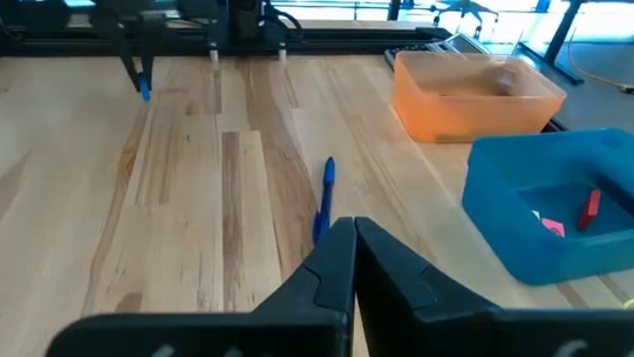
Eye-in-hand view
Question: Find the depth of point (575, 13).
Answer: roughly 284.1 cm

Question: Length of the straight line joining point (459, 17) and point (185, 220)?
Answer: roughly 378.8 cm

Question: Depth of point (185, 220) from the viewer?
Answer: roughly 33.3 cm

Question: how far is point (79, 5) from point (604, 199) in real life
Answer: roughly 57.2 cm

Question: Give the depth of point (459, 17) relative to the camera.
Answer: roughly 347.7 cm

Question: Point (77, 211) is how far from the camera?
Answer: roughly 33.1 cm

Question: In this picture, how far from the camera is point (79, 5)?
Answer: roughly 36.9 cm

